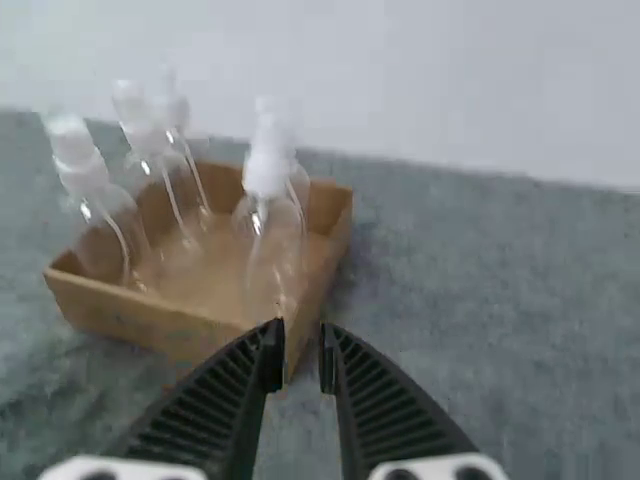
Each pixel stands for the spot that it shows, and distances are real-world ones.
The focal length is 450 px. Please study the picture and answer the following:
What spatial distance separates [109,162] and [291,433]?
0.347m

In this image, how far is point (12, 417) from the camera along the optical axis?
248 millimetres

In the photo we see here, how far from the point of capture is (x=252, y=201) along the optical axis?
0.260m

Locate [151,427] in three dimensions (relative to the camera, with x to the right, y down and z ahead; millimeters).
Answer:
(-31, 32, 78)

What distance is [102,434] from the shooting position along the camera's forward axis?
0.244m

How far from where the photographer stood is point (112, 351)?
284 millimetres

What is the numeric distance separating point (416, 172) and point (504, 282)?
0.535 feet

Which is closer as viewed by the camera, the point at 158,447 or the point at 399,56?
the point at 158,447

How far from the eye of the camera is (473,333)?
0.309 meters

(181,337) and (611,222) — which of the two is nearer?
(181,337)

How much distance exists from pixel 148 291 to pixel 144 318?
0.054 m

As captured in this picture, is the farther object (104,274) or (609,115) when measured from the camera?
(609,115)

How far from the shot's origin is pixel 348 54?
1.379ft

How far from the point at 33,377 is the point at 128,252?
0.325 ft

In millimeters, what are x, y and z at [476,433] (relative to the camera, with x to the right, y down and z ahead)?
(84, 110, 258)

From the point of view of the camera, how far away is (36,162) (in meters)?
0.457

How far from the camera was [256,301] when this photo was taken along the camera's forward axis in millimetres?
319

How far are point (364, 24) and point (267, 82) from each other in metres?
0.116

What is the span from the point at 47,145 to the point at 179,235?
0.764 ft

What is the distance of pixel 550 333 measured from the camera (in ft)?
1.022

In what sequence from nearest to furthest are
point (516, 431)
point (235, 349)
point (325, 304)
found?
point (235, 349)
point (516, 431)
point (325, 304)

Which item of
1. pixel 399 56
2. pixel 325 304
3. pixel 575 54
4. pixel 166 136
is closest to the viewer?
pixel 166 136

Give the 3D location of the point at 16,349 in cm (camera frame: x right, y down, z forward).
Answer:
(-19.6, 6.8, 28.3)
